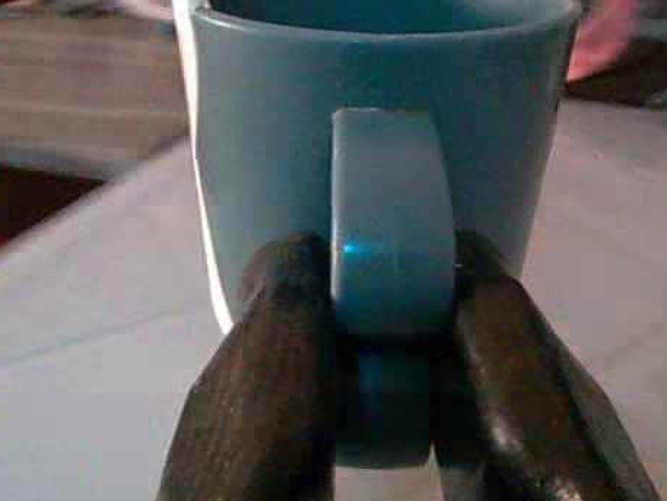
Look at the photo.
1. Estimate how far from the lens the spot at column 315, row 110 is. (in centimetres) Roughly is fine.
Approx. 10 cm
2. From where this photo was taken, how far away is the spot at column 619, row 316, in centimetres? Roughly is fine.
Approx. 22 cm
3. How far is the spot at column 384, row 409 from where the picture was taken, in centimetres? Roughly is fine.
Approx. 8 cm
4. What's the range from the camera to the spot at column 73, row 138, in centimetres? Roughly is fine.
Approx. 38 cm
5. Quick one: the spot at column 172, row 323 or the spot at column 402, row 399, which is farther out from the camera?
The spot at column 172, row 323
